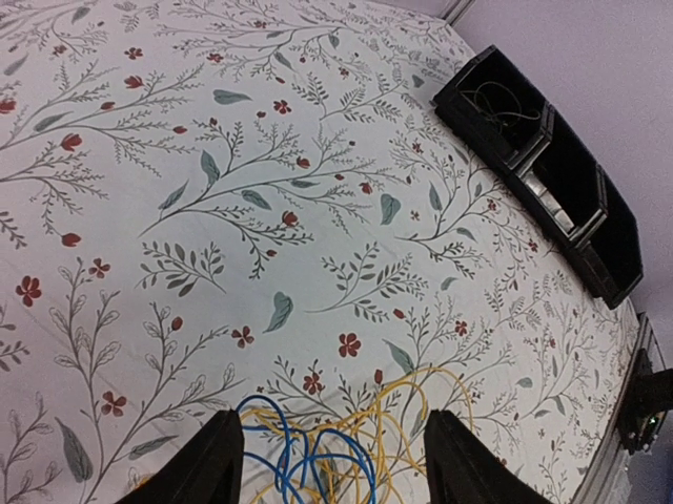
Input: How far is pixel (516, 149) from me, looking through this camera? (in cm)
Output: 37.9 cm
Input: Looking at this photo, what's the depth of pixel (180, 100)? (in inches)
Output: 9.6 in
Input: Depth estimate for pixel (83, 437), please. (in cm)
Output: 13.4 cm
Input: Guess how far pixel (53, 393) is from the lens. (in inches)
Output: 5.3 in
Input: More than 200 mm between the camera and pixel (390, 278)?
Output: yes
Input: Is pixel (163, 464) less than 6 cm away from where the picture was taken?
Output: no
